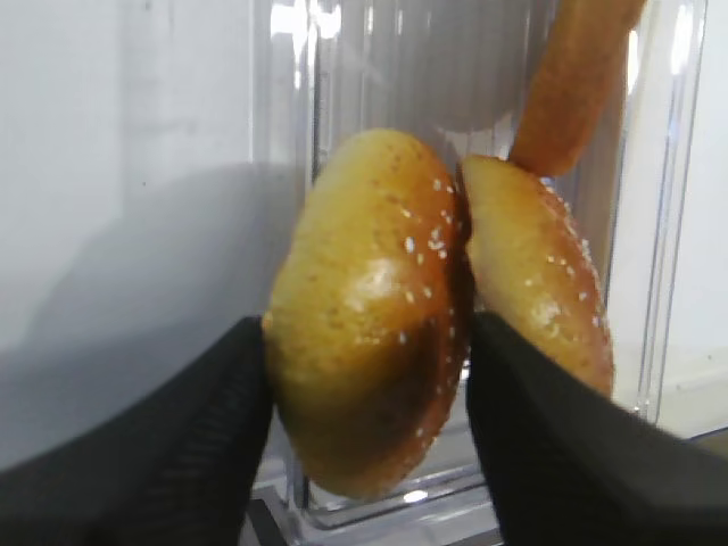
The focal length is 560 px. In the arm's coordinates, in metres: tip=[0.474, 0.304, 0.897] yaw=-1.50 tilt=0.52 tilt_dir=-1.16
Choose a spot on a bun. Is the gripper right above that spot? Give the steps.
Bun: pixel (367, 329)
Where the gripper would land: (370, 375)
Gap right in the picture ≈ -0.006 m
Gap up in the picture ≈ 0.015 m
Picture right, in the arm's axes = (cos(yaw), sin(yaw)) = (cos(-1.50), sin(-1.50)) = (0.071, -0.997)
Picture up, in the arm's axes = (-sin(yaw), cos(yaw)) = (0.997, 0.071)
Move = gap right × picture right + gap up × picture up = -0.006 × (0.071, -0.997) + 0.015 × (0.997, 0.071) = (0.015, 0.007) m
Target = tip + move = (0.474, 0.304) + (0.015, 0.007) = (0.489, 0.311) m
Distance to move = √(0.015² + 0.007²) = 0.017 m
Lined up (within 0.02 m)? 0.017 < 0.02, so yes
